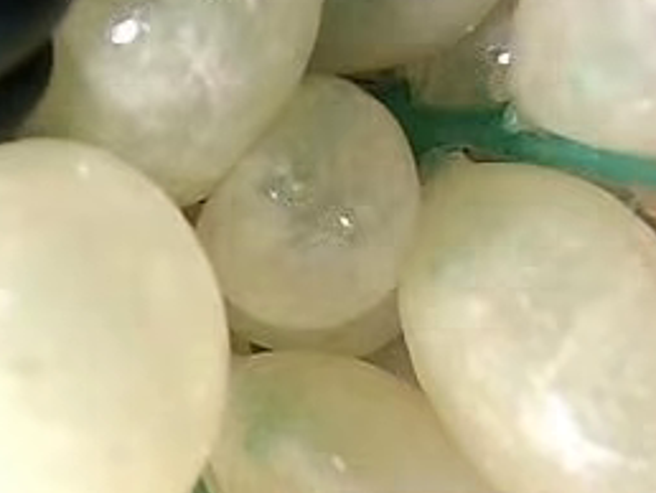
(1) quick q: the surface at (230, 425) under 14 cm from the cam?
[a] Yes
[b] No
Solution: a
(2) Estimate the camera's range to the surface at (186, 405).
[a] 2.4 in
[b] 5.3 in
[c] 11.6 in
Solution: a
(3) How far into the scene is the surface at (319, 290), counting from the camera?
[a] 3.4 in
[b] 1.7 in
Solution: a
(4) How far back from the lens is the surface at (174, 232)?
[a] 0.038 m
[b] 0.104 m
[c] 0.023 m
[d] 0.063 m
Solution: d
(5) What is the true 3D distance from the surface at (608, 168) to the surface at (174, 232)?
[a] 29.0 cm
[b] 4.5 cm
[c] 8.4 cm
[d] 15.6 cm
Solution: b
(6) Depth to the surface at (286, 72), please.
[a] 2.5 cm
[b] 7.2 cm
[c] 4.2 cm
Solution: b
